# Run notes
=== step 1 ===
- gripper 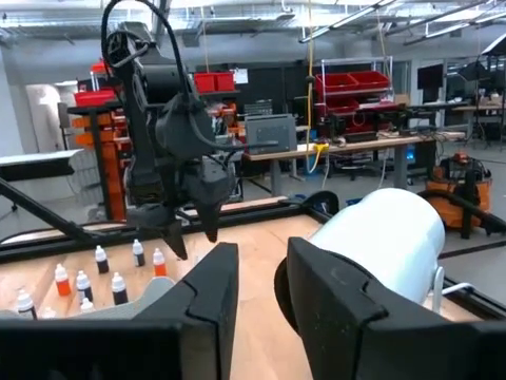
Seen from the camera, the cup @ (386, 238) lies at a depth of 0.9 ft.
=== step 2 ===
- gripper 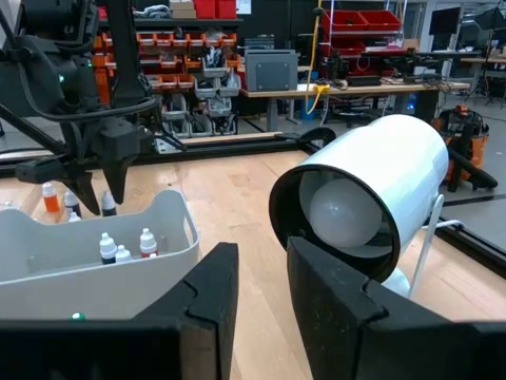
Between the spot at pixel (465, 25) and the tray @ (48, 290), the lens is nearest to the tray @ (48, 290).
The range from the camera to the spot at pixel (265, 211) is 1.7 ft.
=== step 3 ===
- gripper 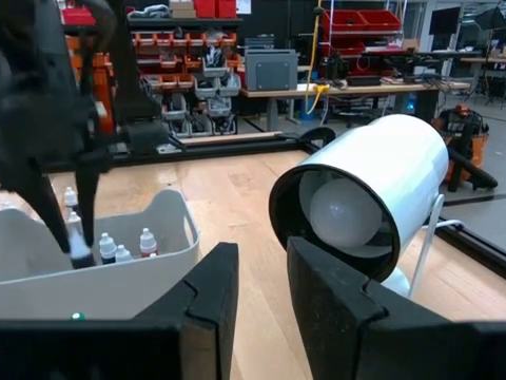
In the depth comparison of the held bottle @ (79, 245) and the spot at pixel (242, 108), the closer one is the held bottle @ (79, 245).
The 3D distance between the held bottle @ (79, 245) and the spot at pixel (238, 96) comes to 6.0 ft.
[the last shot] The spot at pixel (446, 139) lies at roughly 7.3 ft from the camera.
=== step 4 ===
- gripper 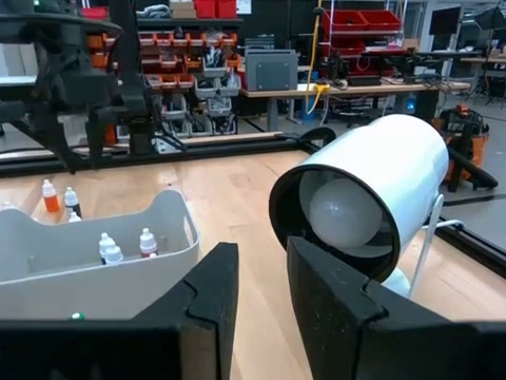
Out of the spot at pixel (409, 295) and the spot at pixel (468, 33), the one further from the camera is the spot at pixel (468, 33).
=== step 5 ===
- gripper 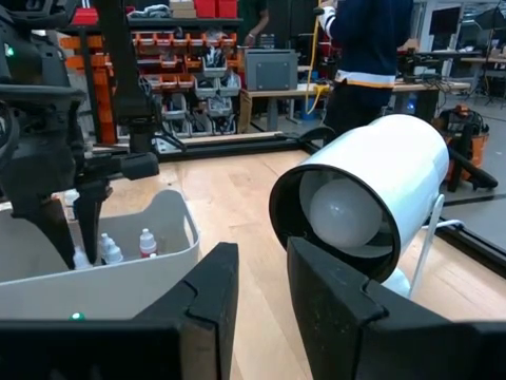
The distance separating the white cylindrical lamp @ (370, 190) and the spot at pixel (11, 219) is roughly 1.1 ft.
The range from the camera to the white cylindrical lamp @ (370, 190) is 0.7 ft.
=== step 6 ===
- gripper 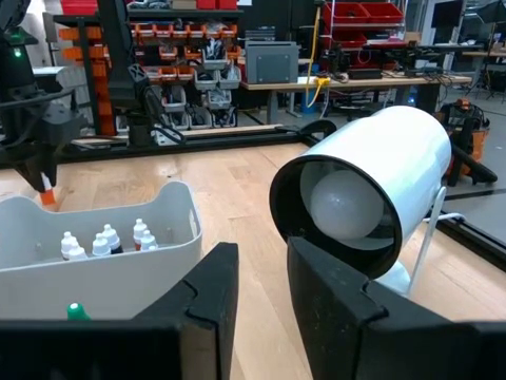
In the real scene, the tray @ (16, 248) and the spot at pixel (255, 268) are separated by 0.8 ft, point to point.
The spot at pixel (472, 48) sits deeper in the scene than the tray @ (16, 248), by 10.4 ft.
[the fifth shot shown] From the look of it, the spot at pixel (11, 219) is 1.1 ft from the camera.
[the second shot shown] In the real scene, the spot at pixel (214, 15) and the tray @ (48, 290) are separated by 5.9 ft, point to point.
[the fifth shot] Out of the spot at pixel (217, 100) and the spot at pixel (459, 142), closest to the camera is the spot at pixel (217, 100).
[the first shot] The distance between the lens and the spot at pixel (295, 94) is 10.0 ft.
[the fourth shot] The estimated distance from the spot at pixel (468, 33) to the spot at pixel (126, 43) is 13.6 ft.
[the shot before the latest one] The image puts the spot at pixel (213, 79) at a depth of 5.9 ft.
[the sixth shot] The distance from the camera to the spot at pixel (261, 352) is 0.9 ft.
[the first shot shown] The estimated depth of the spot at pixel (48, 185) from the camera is 9.3 ft.
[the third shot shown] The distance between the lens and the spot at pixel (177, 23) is 5.6 ft.
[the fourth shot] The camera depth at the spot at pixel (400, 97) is 8.3 ft.
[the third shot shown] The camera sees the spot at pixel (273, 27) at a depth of 9.1 ft.
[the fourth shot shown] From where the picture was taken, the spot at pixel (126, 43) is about 2.0 ft away.
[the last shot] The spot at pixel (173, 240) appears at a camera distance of 1.3 ft.
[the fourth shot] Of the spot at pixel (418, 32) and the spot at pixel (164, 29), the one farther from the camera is the spot at pixel (418, 32).
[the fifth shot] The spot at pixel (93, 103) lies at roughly 6.4 ft from the camera.
